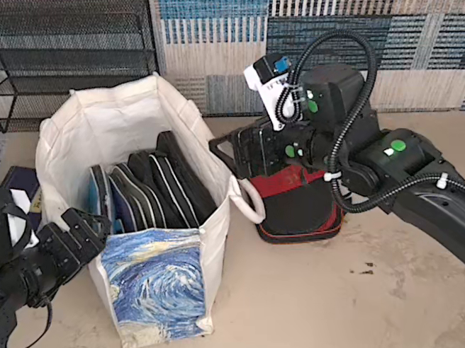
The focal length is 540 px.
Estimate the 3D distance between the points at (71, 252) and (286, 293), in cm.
44.8
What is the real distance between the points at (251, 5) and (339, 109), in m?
0.545
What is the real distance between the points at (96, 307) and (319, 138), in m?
0.451
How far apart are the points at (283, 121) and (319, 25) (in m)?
0.499
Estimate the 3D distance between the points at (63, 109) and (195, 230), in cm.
33.4
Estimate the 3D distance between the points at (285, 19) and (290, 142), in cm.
49.9
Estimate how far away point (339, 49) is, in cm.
113.7
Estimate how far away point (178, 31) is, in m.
1.096
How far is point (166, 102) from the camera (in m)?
0.899
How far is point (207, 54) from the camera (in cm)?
114.1
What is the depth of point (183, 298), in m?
0.832
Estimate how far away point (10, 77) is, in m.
1.133
